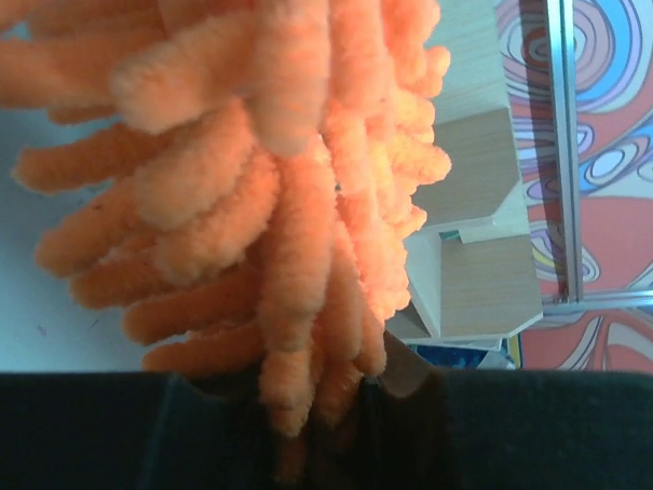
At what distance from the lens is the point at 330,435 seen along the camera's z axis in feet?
0.282

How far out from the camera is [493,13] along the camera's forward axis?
0.343 meters

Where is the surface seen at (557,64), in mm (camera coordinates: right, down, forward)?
(341, -267, 626)

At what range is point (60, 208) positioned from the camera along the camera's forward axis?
0.367 metres

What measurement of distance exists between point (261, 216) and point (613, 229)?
1.019 metres

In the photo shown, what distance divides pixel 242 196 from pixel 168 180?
13 mm

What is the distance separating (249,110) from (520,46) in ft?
2.356

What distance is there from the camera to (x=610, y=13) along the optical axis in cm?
60.4

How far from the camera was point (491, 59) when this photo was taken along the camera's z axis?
14.61 inches

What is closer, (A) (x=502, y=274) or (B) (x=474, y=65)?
(B) (x=474, y=65)

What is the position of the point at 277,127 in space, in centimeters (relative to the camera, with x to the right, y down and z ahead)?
(-0.8, -2.0, 7.2)

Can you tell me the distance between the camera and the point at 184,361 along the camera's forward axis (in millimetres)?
85

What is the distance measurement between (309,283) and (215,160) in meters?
0.027

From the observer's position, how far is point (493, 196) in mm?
341

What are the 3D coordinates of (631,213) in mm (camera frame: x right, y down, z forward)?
(617, -64, 853)

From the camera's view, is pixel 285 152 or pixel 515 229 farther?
pixel 515 229

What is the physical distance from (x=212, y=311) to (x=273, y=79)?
47 millimetres

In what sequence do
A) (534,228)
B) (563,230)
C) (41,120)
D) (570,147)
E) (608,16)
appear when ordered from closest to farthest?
(41,120)
(608,16)
(570,147)
(563,230)
(534,228)

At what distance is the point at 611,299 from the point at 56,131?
114.2 centimetres

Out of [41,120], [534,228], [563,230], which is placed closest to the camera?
[41,120]

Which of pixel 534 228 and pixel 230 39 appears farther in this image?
pixel 534 228

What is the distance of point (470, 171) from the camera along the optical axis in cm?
37.0

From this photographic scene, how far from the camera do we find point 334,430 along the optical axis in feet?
0.280
